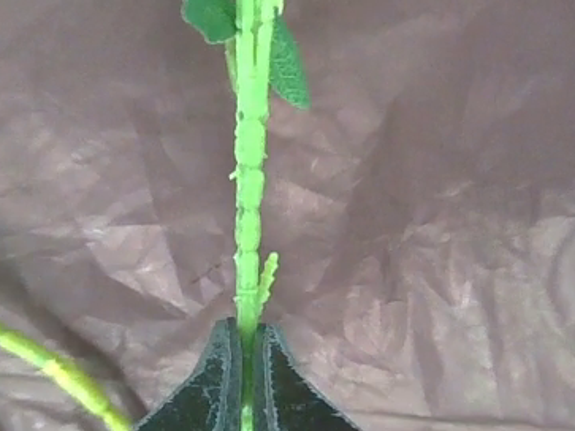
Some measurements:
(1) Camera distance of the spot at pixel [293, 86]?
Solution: About 18.3 centimetres.
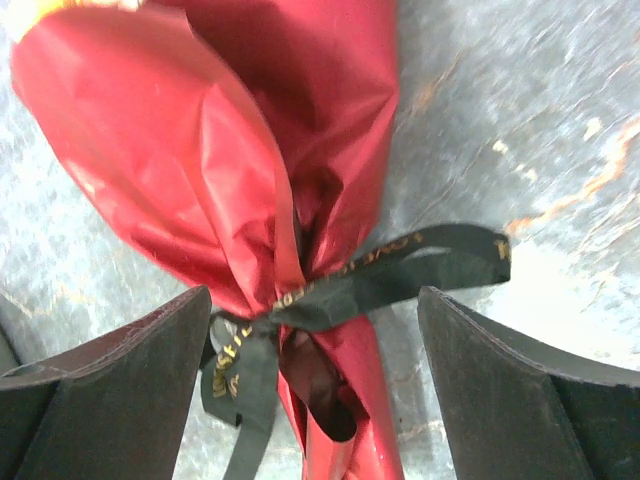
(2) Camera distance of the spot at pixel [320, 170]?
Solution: About 21.4 centimetres.
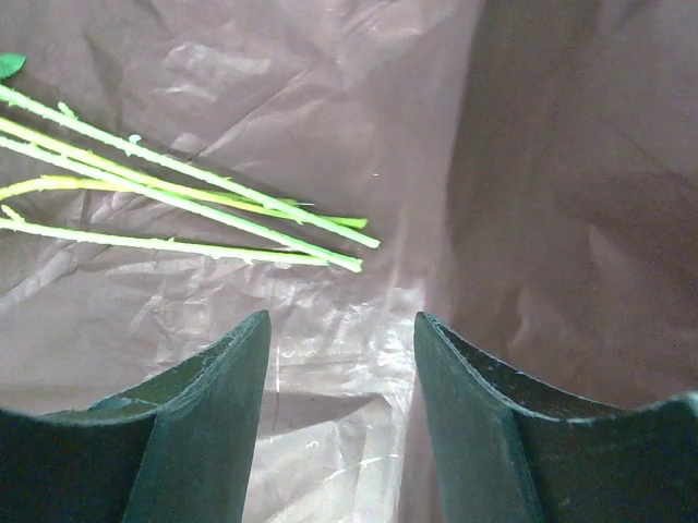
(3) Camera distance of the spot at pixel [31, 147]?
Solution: About 23.2 centimetres.
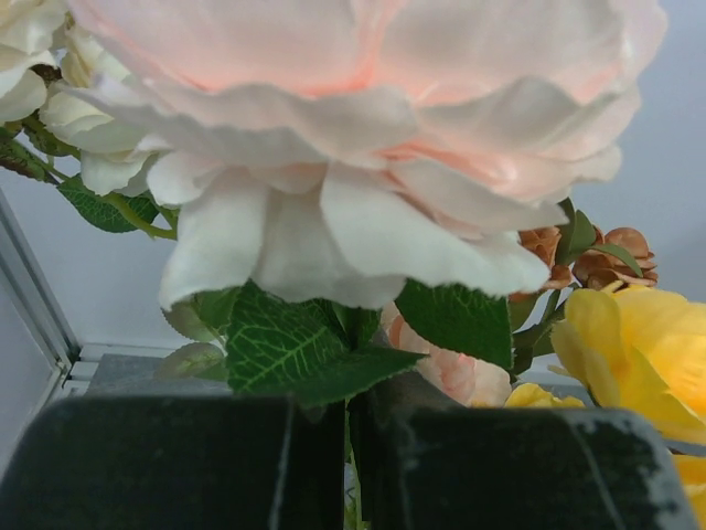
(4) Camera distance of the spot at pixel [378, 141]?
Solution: About 6.4 centimetres.
